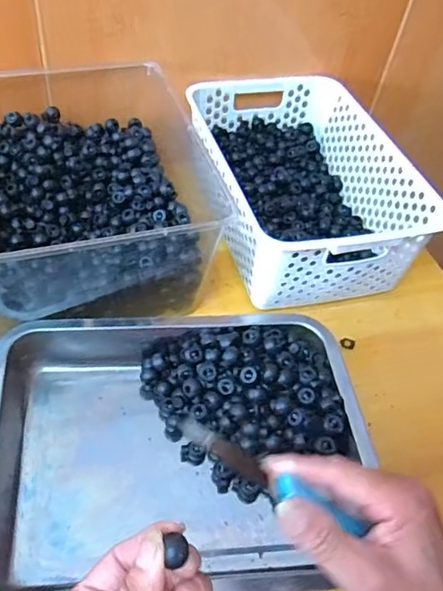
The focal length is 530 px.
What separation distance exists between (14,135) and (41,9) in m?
0.133

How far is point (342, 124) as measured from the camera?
0.692m

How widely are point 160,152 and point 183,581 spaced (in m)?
0.535

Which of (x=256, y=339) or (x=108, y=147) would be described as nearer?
(x=256, y=339)

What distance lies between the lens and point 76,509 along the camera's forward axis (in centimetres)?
41.4

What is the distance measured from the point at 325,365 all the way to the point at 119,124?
0.395 meters

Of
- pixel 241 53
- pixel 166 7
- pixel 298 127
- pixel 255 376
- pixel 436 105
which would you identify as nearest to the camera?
pixel 255 376

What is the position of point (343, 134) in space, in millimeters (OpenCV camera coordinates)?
(153, -203, 693)

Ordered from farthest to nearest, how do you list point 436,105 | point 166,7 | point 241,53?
point 436,105
point 241,53
point 166,7

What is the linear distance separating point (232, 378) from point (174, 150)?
339 millimetres

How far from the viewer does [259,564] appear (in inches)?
16.07

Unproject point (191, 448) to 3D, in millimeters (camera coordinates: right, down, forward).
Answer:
(-27, 134, 457)

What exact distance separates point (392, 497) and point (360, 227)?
0.415 m

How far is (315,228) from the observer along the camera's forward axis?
2.109ft

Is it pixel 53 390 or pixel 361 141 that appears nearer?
pixel 53 390

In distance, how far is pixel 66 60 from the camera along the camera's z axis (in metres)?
0.599

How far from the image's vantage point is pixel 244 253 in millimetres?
558

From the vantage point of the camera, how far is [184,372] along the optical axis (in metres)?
0.484

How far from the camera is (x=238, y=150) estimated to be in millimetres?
705

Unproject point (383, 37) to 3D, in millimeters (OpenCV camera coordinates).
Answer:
(202, -323, 693)

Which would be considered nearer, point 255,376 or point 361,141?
point 255,376

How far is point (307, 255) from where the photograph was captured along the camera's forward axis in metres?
0.509

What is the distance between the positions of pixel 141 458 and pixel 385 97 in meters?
0.632
